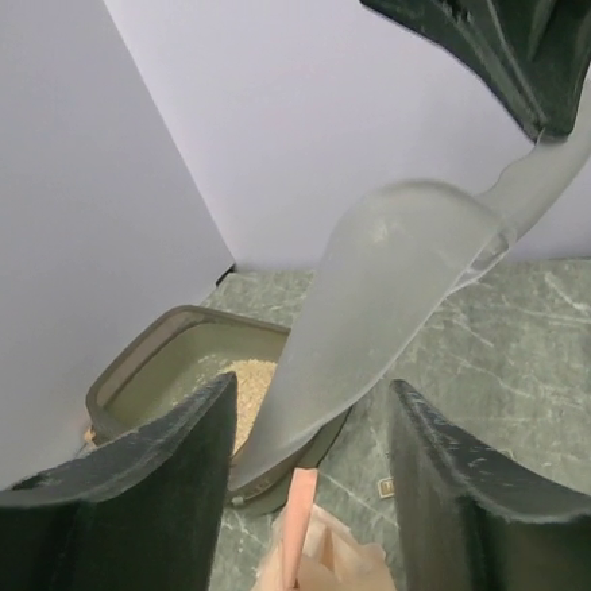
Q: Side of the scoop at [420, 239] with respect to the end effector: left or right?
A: I'm going with right.
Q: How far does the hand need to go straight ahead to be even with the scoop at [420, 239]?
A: Around 2.8 cm to go.
